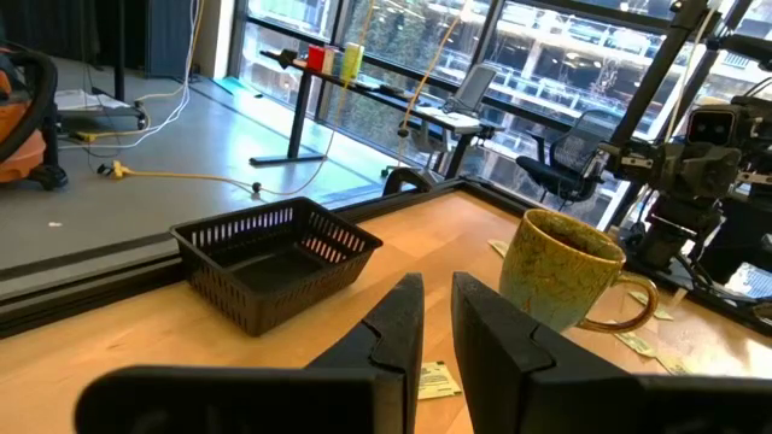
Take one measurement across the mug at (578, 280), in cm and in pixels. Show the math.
Physical size: about 14.4 cm
Endpoints: (511, 247), (650, 316)
Apparent size = sqrt((650 - 511)^2 + (316 - 247)^2) = 155 px
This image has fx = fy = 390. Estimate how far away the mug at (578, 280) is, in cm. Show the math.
Depth = focal length * physical size / apparent size = 390 * 14.4 / 155 = 36.2 cm
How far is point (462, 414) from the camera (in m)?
0.292
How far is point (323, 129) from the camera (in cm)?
406.5
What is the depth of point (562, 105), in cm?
324.6
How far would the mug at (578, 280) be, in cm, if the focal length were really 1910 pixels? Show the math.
Depth = focal length * physical size / apparent size = 1910 * 14.4 / 155 = 177.4 cm
